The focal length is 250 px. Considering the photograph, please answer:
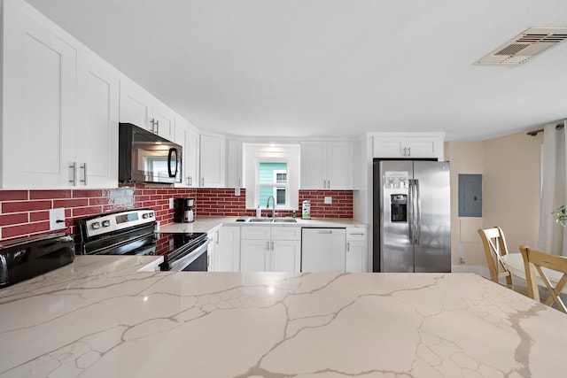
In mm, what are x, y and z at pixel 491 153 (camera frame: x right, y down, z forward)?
(3195, -545, 3795)

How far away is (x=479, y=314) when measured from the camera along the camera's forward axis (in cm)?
77

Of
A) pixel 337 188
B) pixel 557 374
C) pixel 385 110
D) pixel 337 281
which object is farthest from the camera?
pixel 337 188

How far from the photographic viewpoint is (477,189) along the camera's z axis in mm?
3924

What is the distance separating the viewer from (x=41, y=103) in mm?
1129

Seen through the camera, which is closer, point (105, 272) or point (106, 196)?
point (105, 272)

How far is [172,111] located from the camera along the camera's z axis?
8.25 feet

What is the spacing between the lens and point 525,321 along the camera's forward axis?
73 cm

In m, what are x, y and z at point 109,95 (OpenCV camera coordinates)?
(-1.13, -0.61, 1.60)

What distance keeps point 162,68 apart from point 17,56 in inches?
29.7

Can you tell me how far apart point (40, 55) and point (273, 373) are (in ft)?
5.23

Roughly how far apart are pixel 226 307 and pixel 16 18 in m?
1.45

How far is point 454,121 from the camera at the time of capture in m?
2.83

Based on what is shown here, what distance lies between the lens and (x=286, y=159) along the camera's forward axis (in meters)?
4.03

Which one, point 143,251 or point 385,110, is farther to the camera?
point 385,110

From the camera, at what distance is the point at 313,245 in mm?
3338

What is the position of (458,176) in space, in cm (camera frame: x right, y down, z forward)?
(280, -20, 395)

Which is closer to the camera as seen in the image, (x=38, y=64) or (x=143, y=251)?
(x=38, y=64)

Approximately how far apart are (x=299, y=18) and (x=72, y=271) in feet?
5.36

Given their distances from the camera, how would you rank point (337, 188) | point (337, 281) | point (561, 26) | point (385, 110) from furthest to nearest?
point (337, 188) → point (385, 110) → point (561, 26) → point (337, 281)

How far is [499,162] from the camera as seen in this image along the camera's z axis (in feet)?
12.1

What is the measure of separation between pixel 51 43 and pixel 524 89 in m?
3.11

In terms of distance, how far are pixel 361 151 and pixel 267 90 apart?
2.02 m
